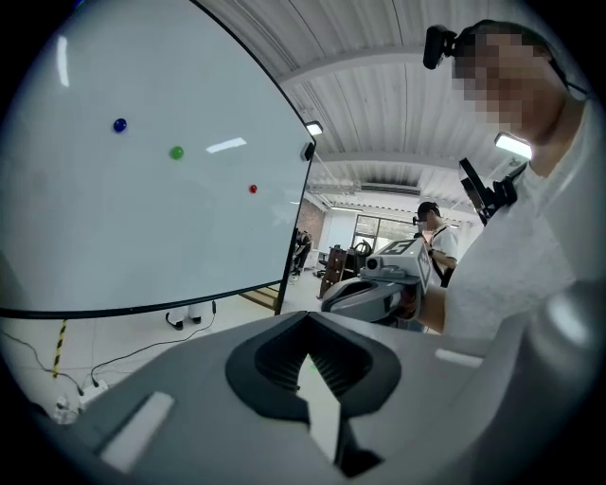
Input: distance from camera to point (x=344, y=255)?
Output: The depth is 2087mm.
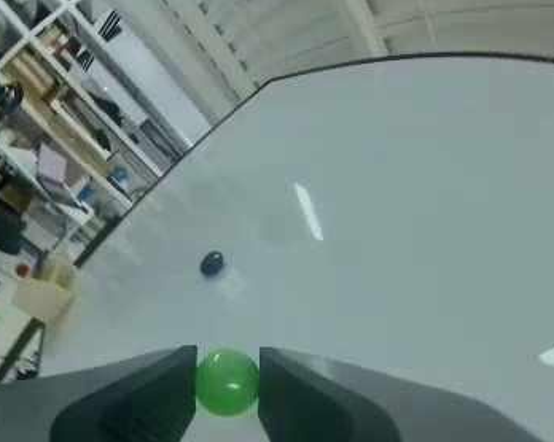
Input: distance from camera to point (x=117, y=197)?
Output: The depth is 1843mm.
